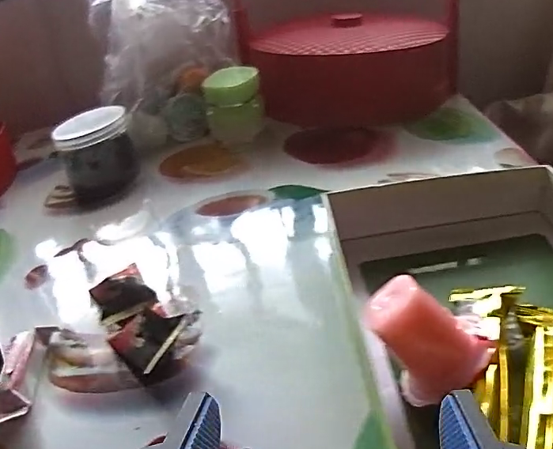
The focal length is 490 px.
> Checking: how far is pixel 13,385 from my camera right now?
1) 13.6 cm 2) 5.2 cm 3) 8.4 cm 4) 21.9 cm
4
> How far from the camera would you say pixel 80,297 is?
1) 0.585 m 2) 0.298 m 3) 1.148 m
2
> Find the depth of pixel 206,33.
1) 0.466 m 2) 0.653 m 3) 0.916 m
1
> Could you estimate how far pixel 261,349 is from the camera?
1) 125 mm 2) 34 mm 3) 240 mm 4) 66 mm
3
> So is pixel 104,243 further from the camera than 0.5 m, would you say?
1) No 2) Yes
1
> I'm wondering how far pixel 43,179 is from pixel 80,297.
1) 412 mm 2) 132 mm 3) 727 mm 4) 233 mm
4
